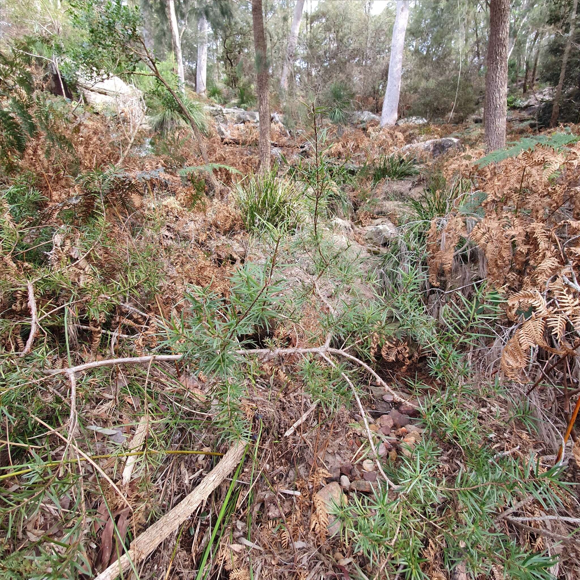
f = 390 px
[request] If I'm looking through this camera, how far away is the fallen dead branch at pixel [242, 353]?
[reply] 1.26 m
